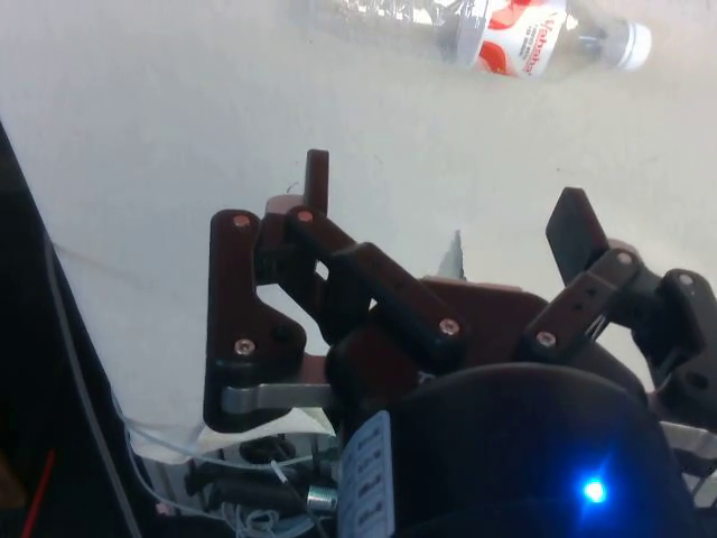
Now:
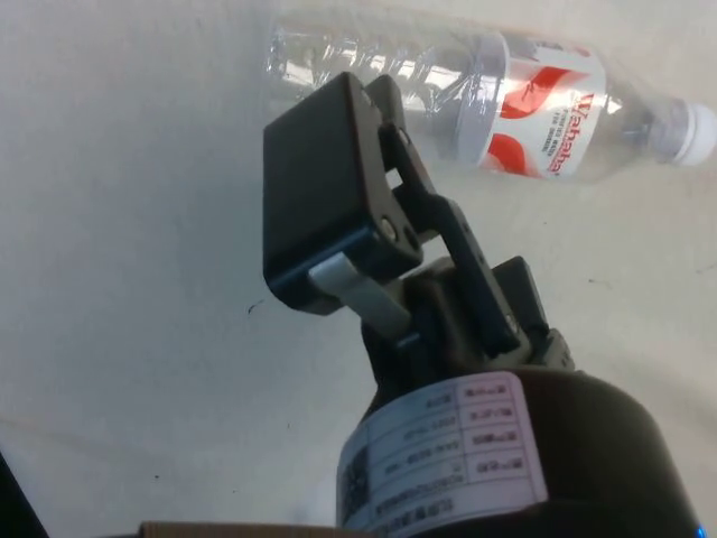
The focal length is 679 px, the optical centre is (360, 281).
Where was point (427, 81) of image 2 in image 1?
[434, 2]
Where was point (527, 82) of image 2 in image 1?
[508, 2]
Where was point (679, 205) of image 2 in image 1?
[627, 106]
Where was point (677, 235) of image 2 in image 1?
[626, 131]
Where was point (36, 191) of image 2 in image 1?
[128, 85]
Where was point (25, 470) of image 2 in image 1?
[100, 324]
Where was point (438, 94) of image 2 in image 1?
[442, 11]
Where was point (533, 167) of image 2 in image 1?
[512, 68]
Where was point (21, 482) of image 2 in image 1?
[96, 335]
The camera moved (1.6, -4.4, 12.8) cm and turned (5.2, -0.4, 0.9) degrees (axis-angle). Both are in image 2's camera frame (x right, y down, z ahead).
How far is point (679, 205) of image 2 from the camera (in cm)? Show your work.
Match in image 1: (627, 106)
Lens distortion: small
Corrected for the turn = (627, 106) rotated by (-5.2, 0.4, -0.9) degrees = (625, 166)
Shift in x = 625 − 679 = -54 px
Pixels from centre = 625 − 360 = 265 px
Depth = (focal length × move right − pixels from centre × move ahead) / shift = (679 × 1.6 − 265 × 12.8) / (-54) = (1086.4 − 3392) / (-54) = -2305.6 / (-54) = 42.7 cm
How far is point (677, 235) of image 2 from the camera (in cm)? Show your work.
Match in image 1: (626, 131)
Lens distortion: small
Corrected for the turn = (626, 131) rotated by (-5.2, 0.4, -0.9) degrees = (625, 190)
Shift in x = 625 − 677 = -52 px
Pixels from centre = 625 − 360 = 265 px
Depth = (focal length × move right − pixels from centre × move ahead) / shift = (679 × 1.6 − 265 × 12.8) / (-52) = (1086.4 − 3392) / (-52) = -2305.6 / (-52) = 44.3 cm
